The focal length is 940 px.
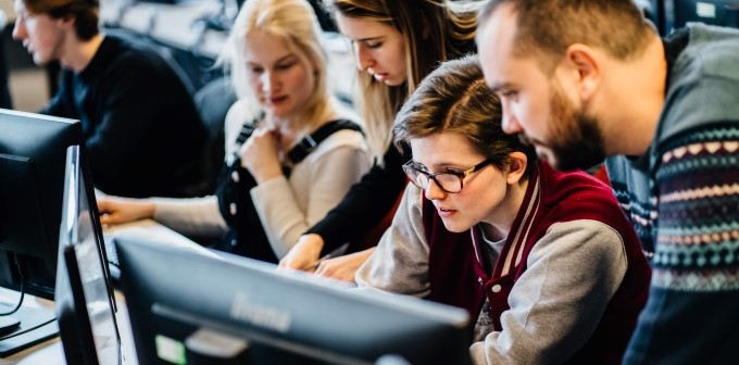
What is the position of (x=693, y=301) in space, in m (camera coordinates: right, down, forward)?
(0.38, 0.14, 1.09)

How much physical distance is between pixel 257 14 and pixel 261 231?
0.54 meters

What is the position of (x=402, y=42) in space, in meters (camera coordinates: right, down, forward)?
(0.07, -0.30, 2.00)

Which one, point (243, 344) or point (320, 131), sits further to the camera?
point (320, 131)

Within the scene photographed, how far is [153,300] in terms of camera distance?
1.16m

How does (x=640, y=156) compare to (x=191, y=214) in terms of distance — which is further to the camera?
(x=191, y=214)

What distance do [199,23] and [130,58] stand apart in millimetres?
1975

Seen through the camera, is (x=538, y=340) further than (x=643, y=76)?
Yes

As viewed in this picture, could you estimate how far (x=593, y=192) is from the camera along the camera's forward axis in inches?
60.4

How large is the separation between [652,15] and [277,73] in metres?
1.22

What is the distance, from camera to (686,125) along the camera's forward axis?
1077mm

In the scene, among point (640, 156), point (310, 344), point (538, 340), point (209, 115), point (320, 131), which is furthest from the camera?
point (209, 115)

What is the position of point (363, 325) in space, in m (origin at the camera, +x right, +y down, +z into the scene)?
(-0.01, 0.15, 0.97)

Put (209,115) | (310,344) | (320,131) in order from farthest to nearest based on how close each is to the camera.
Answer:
(209,115) → (320,131) → (310,344)

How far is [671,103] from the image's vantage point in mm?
1122

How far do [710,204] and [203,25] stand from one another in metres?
3.91

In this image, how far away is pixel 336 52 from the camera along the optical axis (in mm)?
3795

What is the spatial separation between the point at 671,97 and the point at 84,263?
2.63 ft

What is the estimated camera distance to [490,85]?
1.21m

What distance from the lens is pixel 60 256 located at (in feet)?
3.99

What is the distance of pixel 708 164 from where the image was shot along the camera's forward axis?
1064mm

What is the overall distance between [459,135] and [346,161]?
744 millimetres

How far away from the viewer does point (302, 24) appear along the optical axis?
2320mm
